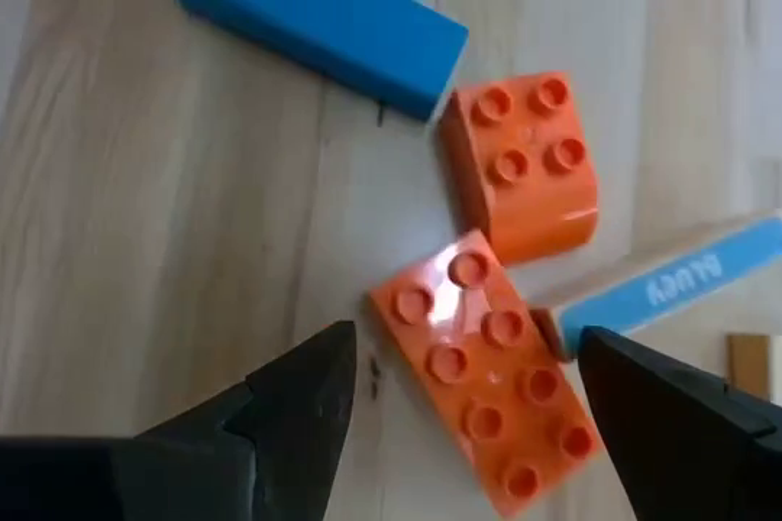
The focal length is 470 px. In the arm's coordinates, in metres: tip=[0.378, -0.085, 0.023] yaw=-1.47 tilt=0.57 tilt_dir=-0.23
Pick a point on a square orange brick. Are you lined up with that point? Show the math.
Square orange brick: at (522, 164)
Spot straight below the gripper: (474, 344)
Offset right in the picture ≈ 0.011 m
Offset up in the picture ≈ 0.043 m
Picture right, in the arm's axes = (cos(yaw), sin(yaw)) = (cos(-1.47), sin(-1.47)) = (0.101, -0.995)
Picture up, in the arm's axes = (-sin(yaw), cos(yaw)) = (0.995, 0.101)
Move = offset right × picture right + offset up × picture up = 0.011 × (0.101, -0.995) + 0.043 × (0.995, 0.101) = (0.044, -0.007) m
Target = tip + move = (0.378, -0.085) + (0.044, -0.007) = (0.422, -0.092) m
Distance to move = √(0.044² + (-0.007)²) = 0.045 m
Lined up (within 0.02 m)? 0.045 ≥ 0.02, so no
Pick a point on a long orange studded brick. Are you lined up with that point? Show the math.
Long orange studded brick: at (488, 378)
Spot straight below the gripper: (474, 344)
Offset right in the picture ≈ 0.003 m
Offset up in the picture ≈ -0.008 m
Picture right, in the arm's axes = (cos(yaw), sin(yaw)) = (cos(-1.47), sin(-1.47)) = (0.101, -0.995)
Picture up, in the arm's axes = (-sin(yaw), cos(yaw)) = (0.995, 0.101)
Move = offset right × picture right + offset up × picture up = 0.003 × (0.101, -0.995) + (-0.008) × (0.995, 0.101) = (-0.008, -0.004) m
Target = tip + move = (0.378, -0.085) + (-0.008, -0.004) = (0.370, -0.089) m
Distance to move = √((-0.008)² + (-0.004)²) = 0.009 m
Lined up (within 0.02 m)? 0.009 < 0.02, so yes
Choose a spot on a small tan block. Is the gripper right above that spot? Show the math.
Small tan block: at (749, 361)
Spot straight below the gripper: (474, 344)
Offset right in the picture ≈ 0.089 m
Offset up in the picture ≈ -0.005 m
Picture right, in the arm's axes = (cos(yaw), sin(yaw)) = (cos(-1.47), sin(-1.47)) = (0.101, -0.995)
Picture up, in the arm's axes = (-sin(yaw), cos(yaw)) = (0.995, 0.101)
Move = offset right × picture right + offset up × picture up = 0.089 × (0.101, -0.995) + (-0.005) × (0.995, 0.101) = (0.004, -0.089) m
Target = tip + move = (0.378, -0.085) + (0.004, -0.089) = (0.382, -0.174) m
Distance to move = √(0.004² + (-0.089)²) = 0.089 m
Lined up (within 0.02 m)? 0.089 ≥ 0.02, so no
